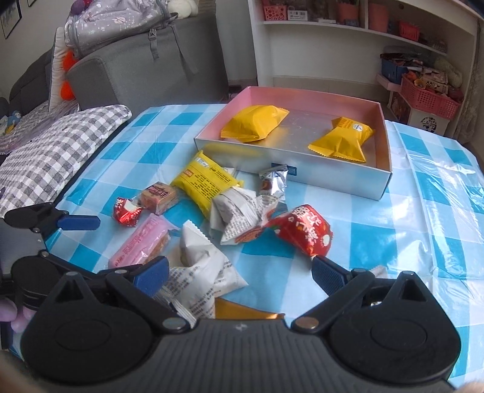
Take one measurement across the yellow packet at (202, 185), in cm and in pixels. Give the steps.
Actual span ~ 5.3 cm
Edges: (190, 199), (221, 167)
Span in pixels = sqrt((221 - 190)**2 + (199 - 167)**2) = 45 px
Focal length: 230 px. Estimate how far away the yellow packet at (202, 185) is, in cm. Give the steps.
Distance from the camera = focal length * actual span / span in pixels = 230 * 5.3 / 45 = 27.1 cm
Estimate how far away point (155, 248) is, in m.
0.220
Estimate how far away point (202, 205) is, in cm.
25.0
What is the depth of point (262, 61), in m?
0.810
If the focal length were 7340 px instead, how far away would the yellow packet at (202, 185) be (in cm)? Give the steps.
Distance from the camera = focal length * actual span / span in pixels = 7340 * 5.3 / 45 = 864.5 cm
